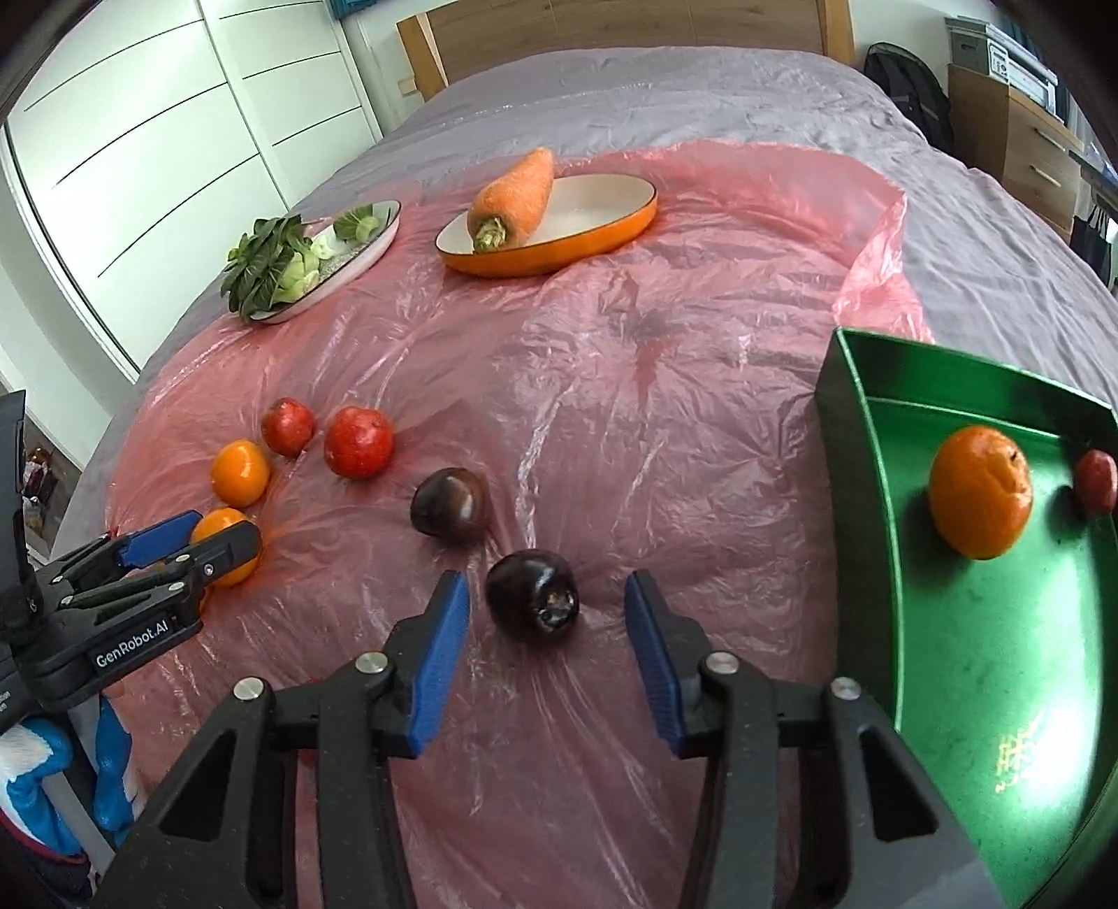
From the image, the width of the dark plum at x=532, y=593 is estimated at 2.7 cm.
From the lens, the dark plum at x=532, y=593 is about 11.4 cm away.
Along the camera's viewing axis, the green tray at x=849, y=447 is 11.1 cm out.
